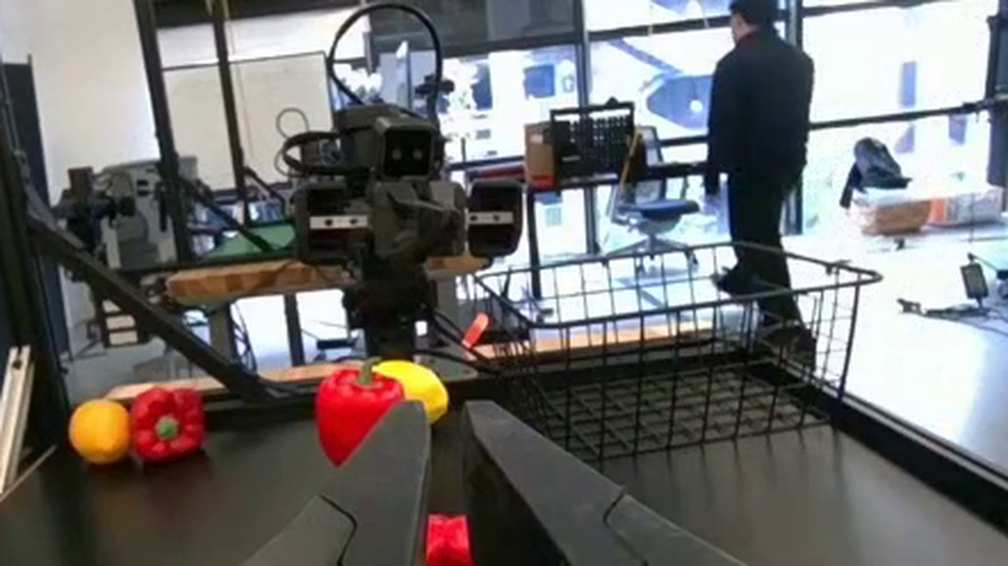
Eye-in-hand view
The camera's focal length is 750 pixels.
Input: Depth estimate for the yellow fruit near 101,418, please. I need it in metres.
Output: Around 0.686 m.
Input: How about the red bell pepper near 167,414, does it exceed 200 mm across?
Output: No.
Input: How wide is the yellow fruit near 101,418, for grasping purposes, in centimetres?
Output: I'd put it at 5.5 cm.
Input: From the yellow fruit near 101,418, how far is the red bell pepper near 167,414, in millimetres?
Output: Close to 61 mm.
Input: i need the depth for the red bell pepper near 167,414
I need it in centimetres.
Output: I'd say 69.0 cm.
